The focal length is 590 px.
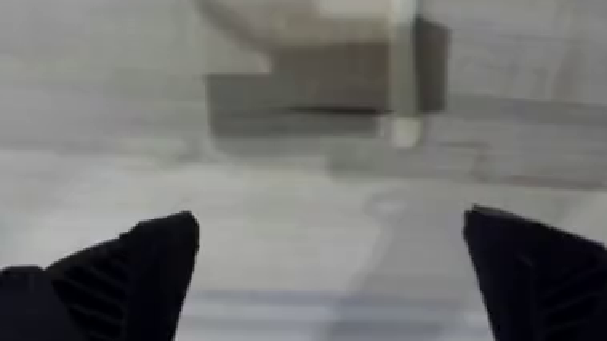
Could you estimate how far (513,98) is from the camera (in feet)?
0.885

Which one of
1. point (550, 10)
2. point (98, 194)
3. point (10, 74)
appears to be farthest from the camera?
point (98, 194)

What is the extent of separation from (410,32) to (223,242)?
0.146 metres

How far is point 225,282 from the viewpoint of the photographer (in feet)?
1.075

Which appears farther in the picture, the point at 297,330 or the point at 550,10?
the point at 297,330

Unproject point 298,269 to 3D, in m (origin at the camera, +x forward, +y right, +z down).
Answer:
(0.322, -0.002, 0.055)

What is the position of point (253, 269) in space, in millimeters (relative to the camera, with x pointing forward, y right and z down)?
(323, -27, 55)

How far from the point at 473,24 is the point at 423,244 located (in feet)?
0.387

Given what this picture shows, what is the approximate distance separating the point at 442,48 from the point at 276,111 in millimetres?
81

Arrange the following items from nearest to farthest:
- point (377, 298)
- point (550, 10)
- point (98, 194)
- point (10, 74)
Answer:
point (550, 10)
point (10, 74)
point (98, 194)
point (377, 298)

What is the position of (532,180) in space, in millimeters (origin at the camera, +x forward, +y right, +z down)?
(290, 115, 5)

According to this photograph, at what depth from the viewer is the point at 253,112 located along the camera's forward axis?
10.94 inches

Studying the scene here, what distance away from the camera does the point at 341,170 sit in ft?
0.955

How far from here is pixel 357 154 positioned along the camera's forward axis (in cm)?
28.7

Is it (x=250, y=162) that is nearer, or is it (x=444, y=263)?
(x=250, y=162)

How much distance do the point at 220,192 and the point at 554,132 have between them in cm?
16.7

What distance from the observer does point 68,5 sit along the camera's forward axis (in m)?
0.257

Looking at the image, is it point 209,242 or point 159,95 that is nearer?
point 159,95

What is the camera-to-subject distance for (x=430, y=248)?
312 millimetres

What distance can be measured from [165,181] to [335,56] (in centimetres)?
10.6

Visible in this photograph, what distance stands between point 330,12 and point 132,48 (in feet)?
0.295

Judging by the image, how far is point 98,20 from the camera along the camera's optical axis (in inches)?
10.23

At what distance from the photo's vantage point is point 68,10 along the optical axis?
0.259m
